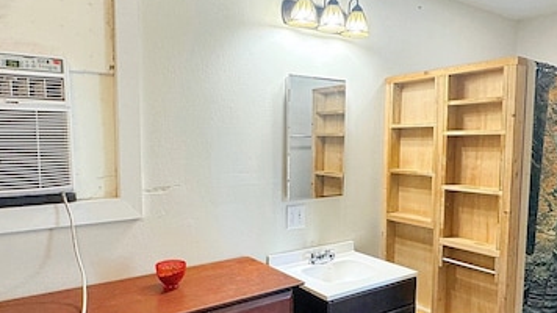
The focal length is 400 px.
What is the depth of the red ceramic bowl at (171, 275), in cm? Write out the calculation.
Endpoints: (170, 259), (170, 291)
Physical size ≈ 13.3 cm
Size in pixels = 291 − 259 = 32 px
Depth = focal length × physical size / size in pixels = 400 × 13.3 / 32 = 166.2 cm
